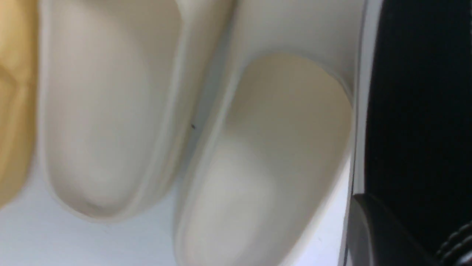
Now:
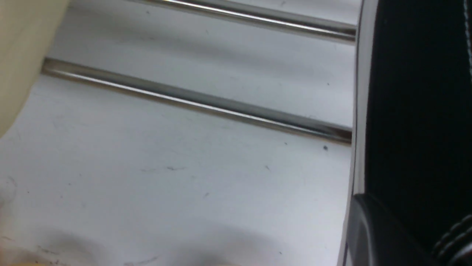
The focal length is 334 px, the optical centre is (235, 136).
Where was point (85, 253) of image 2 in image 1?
out of view
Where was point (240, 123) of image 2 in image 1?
out of view
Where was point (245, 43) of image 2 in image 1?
out of view
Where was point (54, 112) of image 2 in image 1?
out of view
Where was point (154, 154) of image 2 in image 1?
out of view
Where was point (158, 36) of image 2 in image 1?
out of view
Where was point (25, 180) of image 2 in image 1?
out of view
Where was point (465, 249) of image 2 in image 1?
on the gripper
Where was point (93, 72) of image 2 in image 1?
out of view
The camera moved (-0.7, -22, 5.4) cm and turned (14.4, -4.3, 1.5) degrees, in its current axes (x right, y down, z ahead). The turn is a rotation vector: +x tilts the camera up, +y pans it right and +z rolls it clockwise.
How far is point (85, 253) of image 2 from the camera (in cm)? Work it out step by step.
Match in image 1: out of view, so can't triangulate
Estimated depth ≈ 24.4 cm
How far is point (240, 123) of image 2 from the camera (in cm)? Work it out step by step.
Match in image 1: out of view, so can't triangulate
Estimated depth ≈ 25.5 cm
